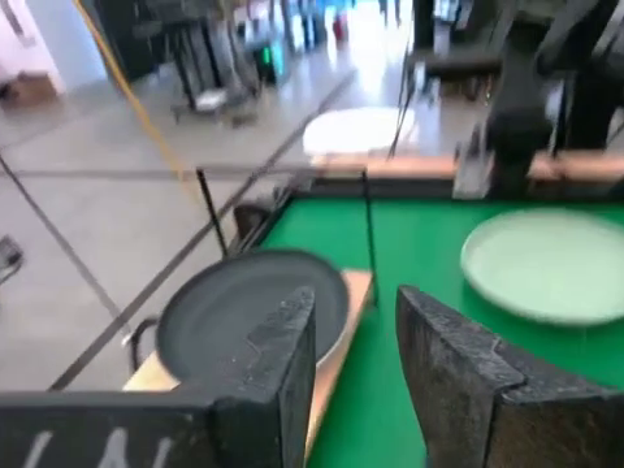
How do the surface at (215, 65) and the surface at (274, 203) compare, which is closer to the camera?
The surface at (274, 203).
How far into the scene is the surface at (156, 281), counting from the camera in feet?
7.1 ft.
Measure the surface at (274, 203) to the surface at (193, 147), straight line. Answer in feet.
10.7 ft.
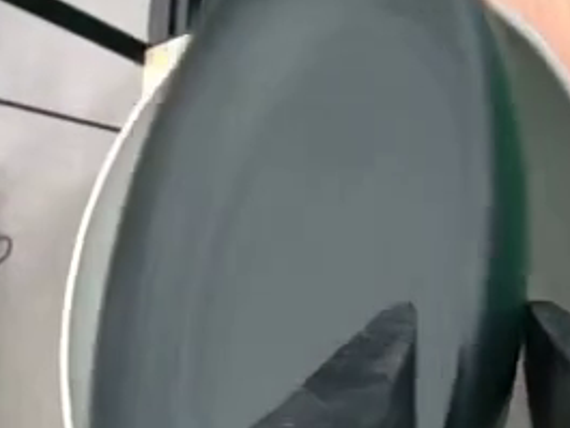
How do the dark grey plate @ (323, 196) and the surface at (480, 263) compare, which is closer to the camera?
The surface at (480, 263).
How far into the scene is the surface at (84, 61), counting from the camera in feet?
7.1 ft.
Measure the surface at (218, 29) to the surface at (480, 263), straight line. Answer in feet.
0.5 ft.
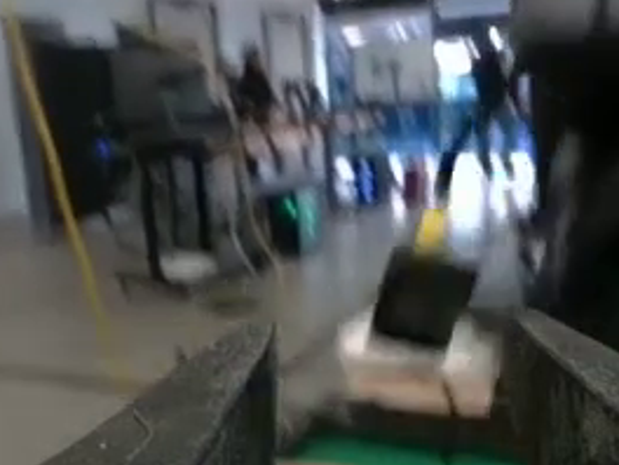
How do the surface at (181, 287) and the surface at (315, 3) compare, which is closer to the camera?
The surface at (181, 287).
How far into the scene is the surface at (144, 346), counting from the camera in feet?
12.4 ft.
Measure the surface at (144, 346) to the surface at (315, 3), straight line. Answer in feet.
10.3 ft.
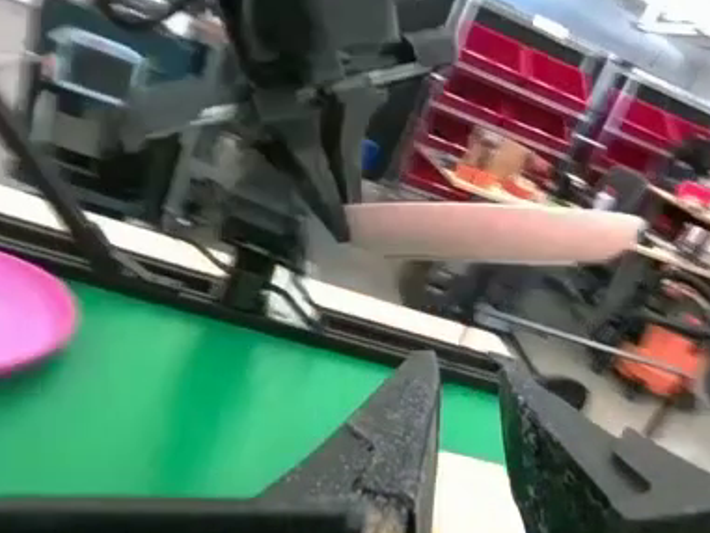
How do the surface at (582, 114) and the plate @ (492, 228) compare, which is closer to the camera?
The plate @ (492, 228).
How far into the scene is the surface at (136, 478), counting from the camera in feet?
1.4 ft.
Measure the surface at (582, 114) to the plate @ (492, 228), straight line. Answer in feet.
13.3 ft.
